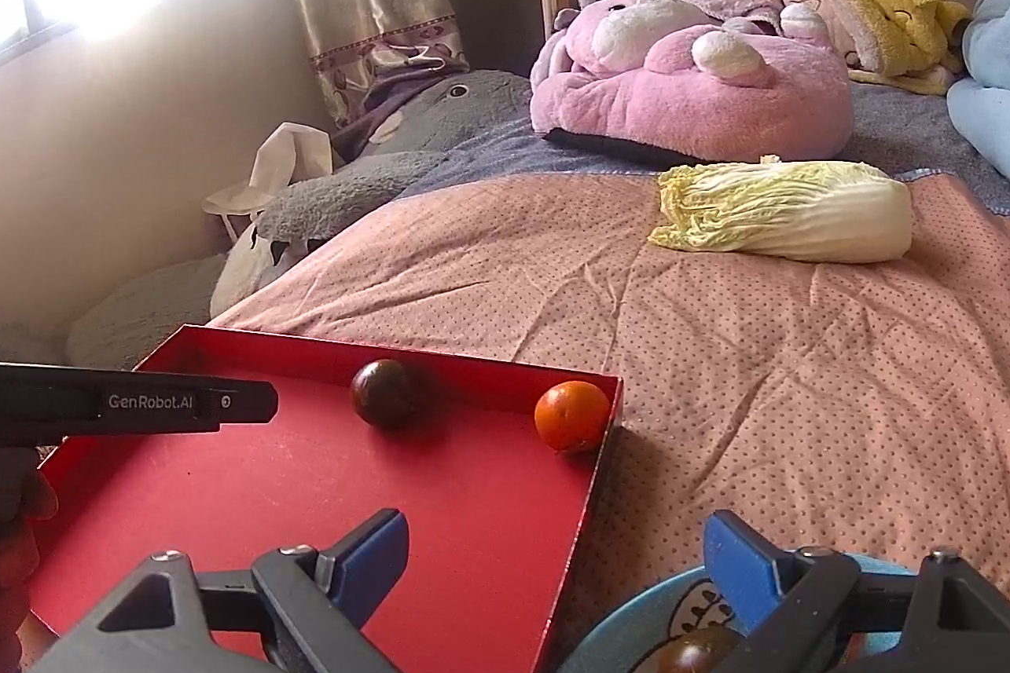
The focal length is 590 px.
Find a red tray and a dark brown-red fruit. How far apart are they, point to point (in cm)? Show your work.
Red tray: pixel (494, 508), depth ≈ 28.1 cm
Dark brown-red fruit: pixel (385, 391), depth ≈ 31.7 cm
Gap in the image plane ≈ 8.6 cm
Depth gap = 31.7 - 28.1 = 3.6 cm
Distance = √(gap in the image plane² + depth gap²) = √(8.6² + 3.6²) = 9.3 cm
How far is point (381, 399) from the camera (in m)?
0.316
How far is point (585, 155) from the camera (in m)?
0.629
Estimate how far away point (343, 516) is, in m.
0.281
